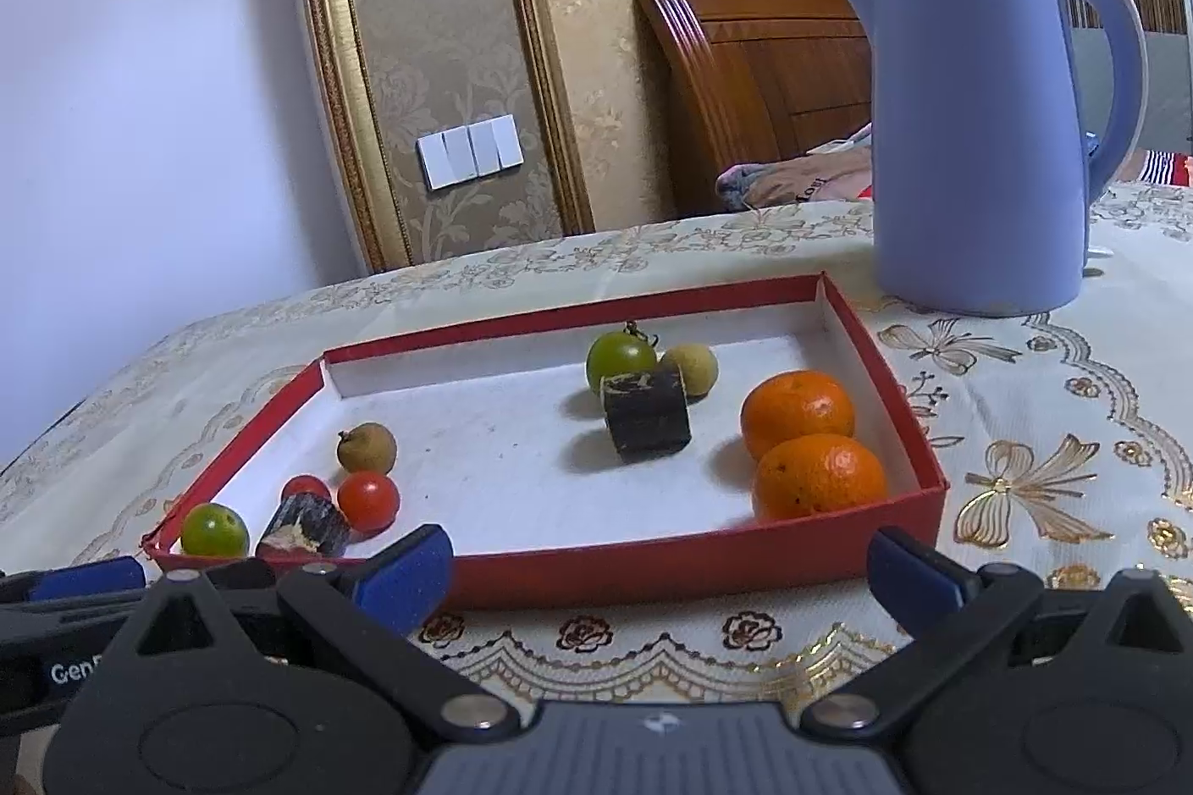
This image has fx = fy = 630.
Euclidean distance the green tomato at x=213, y=529 to the tray at x=491, y=411 (cm) ... 16.3
distance camera to the tray (cm) ... 33.7
distance from camera to the tall lilac kettle (cm) ... 31.5
nearer to lens (the orange fruit at x=820, y=472 / the green tomato at x=213, y=529) ... orange fruit
the orange fruit at x=820, y=472 real-world length (cm) ... 4.1
